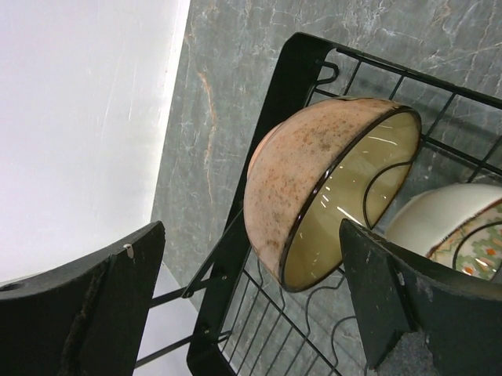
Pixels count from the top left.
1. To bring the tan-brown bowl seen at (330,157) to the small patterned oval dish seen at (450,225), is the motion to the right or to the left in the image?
Right
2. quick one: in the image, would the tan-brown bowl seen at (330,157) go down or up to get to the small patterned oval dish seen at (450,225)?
Down
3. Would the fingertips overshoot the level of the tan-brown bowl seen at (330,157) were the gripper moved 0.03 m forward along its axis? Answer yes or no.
Yes
